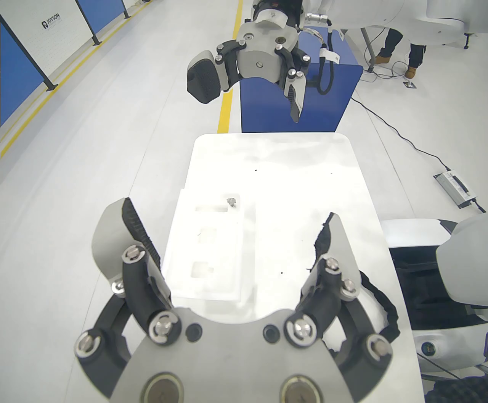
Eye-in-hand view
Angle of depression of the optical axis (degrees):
59
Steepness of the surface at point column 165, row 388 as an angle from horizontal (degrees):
13
